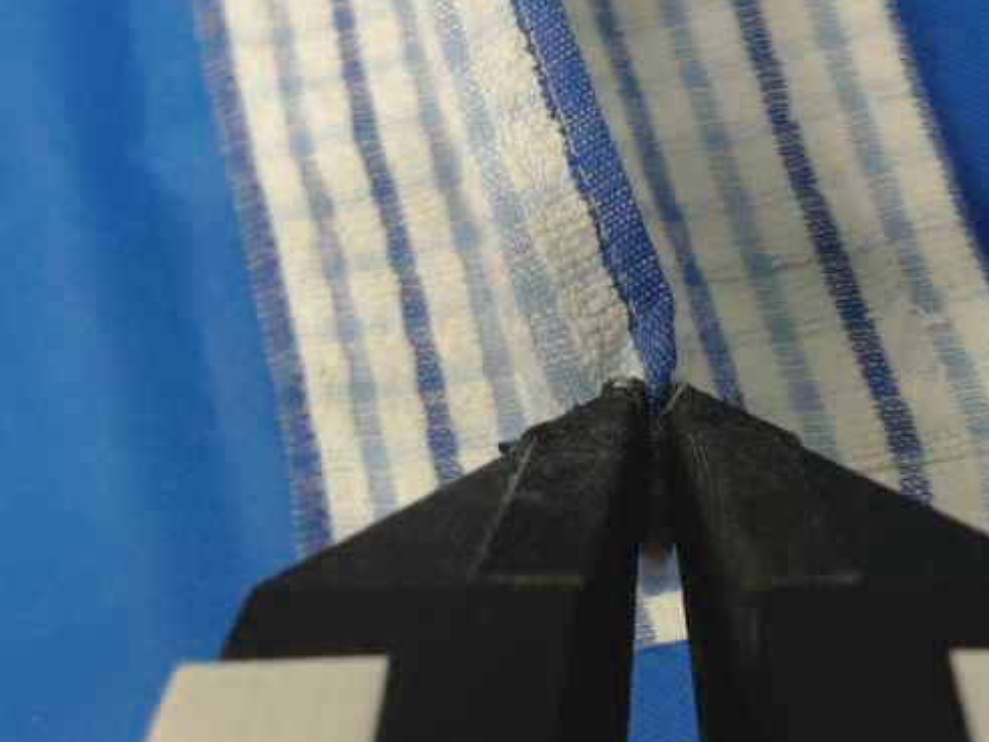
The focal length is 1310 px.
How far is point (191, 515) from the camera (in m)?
0.250
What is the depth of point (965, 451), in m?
0.230
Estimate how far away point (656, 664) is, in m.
0.238
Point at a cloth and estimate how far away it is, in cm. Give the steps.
Pixel: (453, 234)
Endpoints: (239, 209), (957, 205)
Apparent size = √((957 - 239)² + (209 - 205)²) = 718 px
Actual size ≈ 13.9 cm
Distance = focal length × actual size / apparent size = 1310 × 13.9 / 718 = 25.4 cm
